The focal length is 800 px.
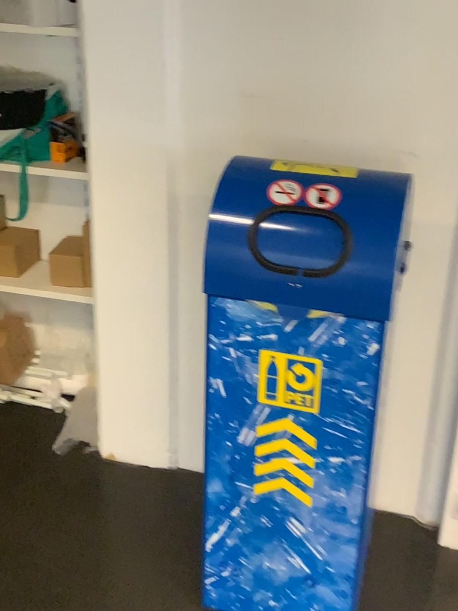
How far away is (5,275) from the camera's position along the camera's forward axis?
2534 mm

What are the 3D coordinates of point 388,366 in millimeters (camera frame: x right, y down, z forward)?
(417, 157, 2116)

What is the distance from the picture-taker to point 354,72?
1810mm

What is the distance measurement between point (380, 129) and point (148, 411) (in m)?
1.07

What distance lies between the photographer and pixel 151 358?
89.8 inches

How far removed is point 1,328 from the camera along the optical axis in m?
2.71

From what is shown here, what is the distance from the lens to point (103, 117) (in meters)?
2.00

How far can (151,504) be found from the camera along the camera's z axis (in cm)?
232

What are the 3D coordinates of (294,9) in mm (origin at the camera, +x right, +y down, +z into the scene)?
(150, -679, 1783)

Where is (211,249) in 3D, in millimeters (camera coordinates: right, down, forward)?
(-34, -110, 1572)

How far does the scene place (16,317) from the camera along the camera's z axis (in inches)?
109

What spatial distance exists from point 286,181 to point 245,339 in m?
0.33

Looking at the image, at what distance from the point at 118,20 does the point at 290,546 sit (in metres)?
1.29

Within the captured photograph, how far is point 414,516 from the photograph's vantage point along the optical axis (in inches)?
89.3

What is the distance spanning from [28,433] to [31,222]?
2.19ft

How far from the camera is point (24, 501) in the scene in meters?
2.32

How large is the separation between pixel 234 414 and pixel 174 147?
70 cm
